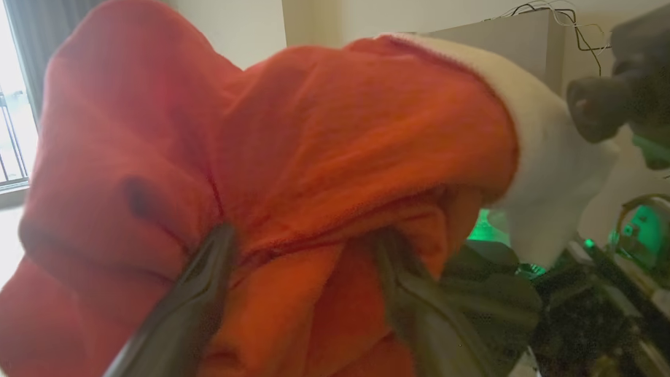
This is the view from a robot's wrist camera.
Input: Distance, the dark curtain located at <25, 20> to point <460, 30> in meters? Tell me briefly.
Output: 3.05 meters or so.
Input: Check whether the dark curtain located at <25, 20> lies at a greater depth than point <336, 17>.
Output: yes
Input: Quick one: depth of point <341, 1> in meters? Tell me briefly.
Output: I'd say 2.05 meters.
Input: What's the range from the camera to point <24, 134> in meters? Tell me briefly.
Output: That's 2.69 meters.
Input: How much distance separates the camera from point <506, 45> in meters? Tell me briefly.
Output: The camera is 1.36 meters from point <506, 45>.
